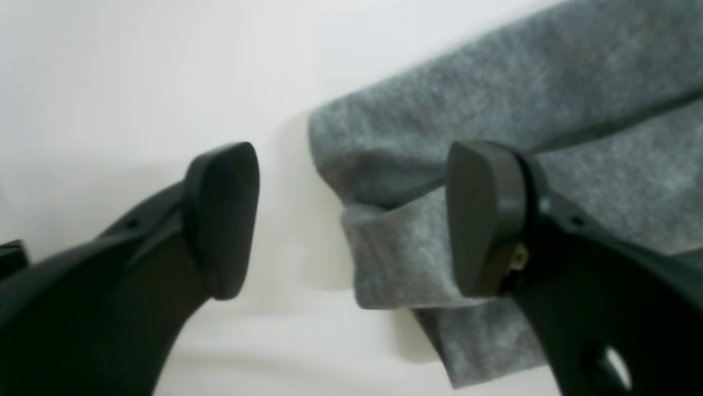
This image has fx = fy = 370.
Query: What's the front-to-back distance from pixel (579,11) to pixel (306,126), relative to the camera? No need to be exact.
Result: 5 centimetres more distance.
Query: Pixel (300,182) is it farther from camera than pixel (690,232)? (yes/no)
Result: Yes.
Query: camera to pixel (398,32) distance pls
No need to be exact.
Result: Its depth is about 16 centimetres.
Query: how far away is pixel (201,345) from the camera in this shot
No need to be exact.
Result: Its depth is about 26 centimetres.
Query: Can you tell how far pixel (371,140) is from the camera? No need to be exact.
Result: It's about 17 centimetres away.
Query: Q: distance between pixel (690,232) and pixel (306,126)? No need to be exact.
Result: roughly 17 centimetres
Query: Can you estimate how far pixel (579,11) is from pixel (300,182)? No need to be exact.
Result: Just about 14 centimetres.
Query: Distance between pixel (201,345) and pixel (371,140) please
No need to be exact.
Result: I'd say 19 centimetres.
